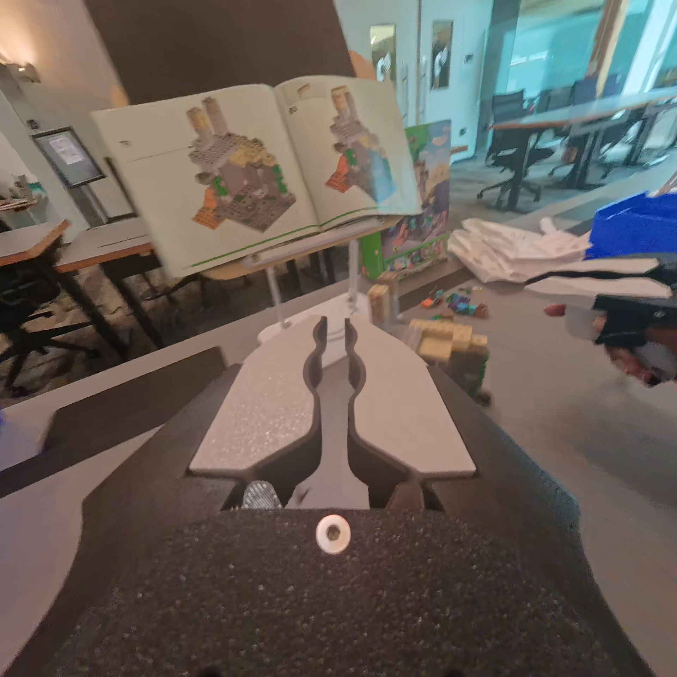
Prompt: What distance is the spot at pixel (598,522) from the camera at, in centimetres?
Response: 23.5 cm, roughly.

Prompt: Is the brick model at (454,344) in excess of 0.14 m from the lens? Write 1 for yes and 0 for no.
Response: 1

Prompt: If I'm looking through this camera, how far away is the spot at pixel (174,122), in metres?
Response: Roughly 0.310 m from the viewpoint.

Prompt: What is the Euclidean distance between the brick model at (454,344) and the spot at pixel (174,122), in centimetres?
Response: Roughly 38.4 cm.

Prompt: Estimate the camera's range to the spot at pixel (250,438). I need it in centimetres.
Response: 6.9 cm.

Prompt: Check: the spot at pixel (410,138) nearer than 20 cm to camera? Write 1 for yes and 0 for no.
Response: 0

